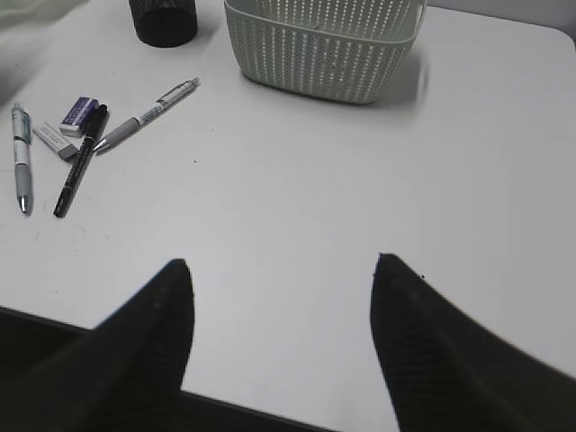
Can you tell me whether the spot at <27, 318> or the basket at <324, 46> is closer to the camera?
spot at <27, 318>

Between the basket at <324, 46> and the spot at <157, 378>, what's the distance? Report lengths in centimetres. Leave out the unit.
39.5

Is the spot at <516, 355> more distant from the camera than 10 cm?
no

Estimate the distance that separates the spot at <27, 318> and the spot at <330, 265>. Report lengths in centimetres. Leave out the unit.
23.9

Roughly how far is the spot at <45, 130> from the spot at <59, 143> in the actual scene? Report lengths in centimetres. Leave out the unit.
2.5

